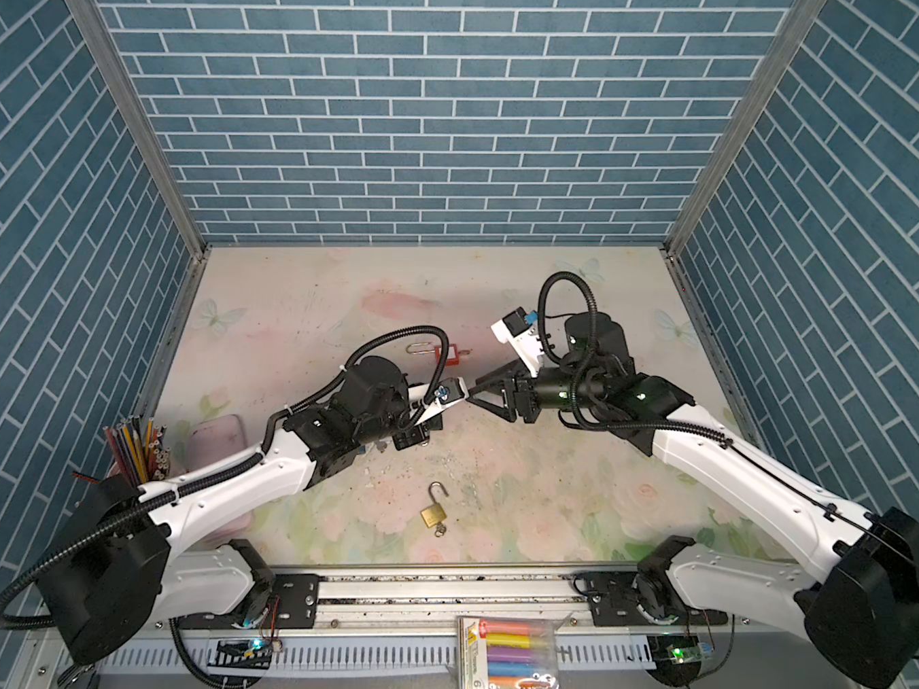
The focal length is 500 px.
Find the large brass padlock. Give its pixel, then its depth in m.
(434, 516), 0.842 m
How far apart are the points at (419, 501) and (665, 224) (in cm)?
89.2
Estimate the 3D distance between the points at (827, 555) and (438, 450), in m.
0.58
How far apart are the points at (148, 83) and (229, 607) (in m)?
0.90
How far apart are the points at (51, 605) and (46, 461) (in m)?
0.43
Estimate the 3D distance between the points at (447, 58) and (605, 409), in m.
0.67
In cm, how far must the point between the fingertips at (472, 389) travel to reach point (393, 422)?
13.1
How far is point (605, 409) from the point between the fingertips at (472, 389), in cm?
20.7
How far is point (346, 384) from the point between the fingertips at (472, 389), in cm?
21.1
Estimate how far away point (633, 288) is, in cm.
117.3
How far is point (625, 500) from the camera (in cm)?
85.7
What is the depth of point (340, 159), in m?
1.08
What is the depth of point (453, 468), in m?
0.89
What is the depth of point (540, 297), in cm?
65.2
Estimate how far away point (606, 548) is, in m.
0.81
